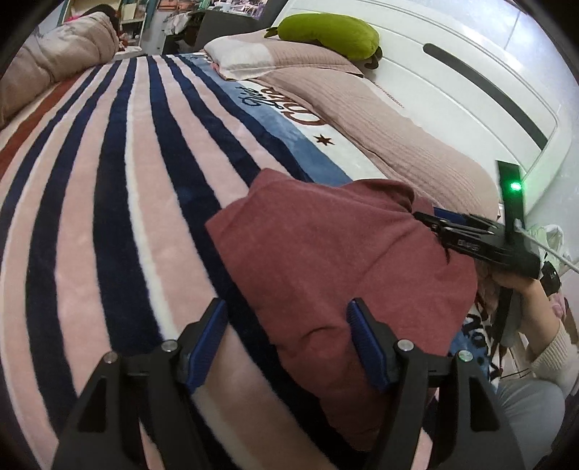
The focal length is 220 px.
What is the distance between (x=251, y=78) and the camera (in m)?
0.481

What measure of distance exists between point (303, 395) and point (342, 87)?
0.577m

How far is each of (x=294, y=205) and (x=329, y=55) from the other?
683 millimetres

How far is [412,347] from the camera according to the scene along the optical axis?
2.79 inches

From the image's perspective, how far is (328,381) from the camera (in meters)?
0.093

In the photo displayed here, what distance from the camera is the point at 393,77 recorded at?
0.564 m

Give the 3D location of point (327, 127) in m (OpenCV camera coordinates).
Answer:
(0.079, -0.228, 0.391)

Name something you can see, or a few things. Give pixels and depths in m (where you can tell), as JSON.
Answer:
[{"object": "dark red pants", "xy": [325, 260], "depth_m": 0.135}, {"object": "green plush cushion", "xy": [329, 32]}, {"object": "striped blanket", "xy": [108, 202], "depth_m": 0.133}, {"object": "beige duvet", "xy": [54, 61]}, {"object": "white headboard", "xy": [470, 79]}]

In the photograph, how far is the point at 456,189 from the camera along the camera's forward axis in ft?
0.902

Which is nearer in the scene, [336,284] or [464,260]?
[336,284]

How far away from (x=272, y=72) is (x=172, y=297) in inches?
24.15

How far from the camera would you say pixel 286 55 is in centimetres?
47.2

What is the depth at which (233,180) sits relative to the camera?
19.9 cm

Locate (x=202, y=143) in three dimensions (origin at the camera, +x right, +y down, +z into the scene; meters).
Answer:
(-0.098, -0.116, 0.224)

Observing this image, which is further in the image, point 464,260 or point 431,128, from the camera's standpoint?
point 431,128

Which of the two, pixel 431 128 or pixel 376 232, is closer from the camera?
pixel 376 232

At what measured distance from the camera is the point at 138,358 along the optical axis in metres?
0.067

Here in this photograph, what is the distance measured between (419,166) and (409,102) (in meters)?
0.484
